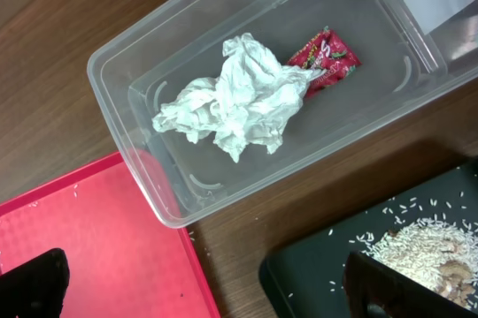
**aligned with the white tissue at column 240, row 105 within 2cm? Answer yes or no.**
no

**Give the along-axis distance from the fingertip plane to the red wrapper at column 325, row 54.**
25.5cm

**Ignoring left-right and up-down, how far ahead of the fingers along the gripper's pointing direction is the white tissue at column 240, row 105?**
22.9cm

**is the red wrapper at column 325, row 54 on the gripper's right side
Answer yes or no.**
yes

